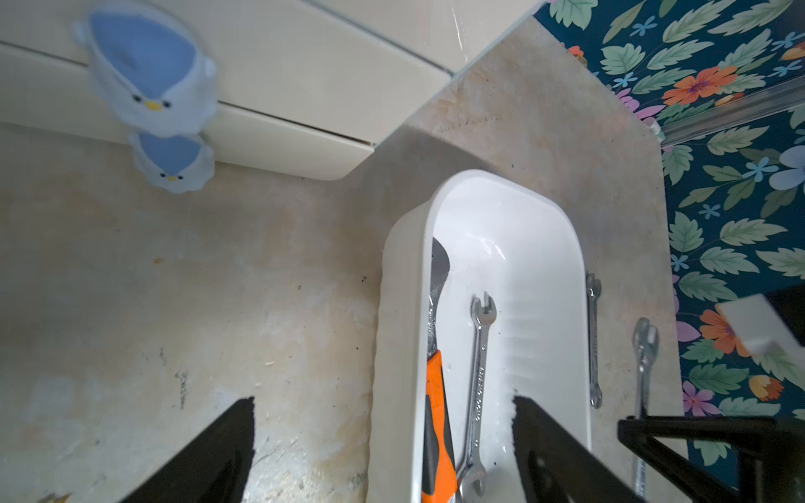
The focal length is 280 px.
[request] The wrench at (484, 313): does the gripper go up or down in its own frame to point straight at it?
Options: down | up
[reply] down
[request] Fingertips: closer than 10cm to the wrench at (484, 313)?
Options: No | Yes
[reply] No
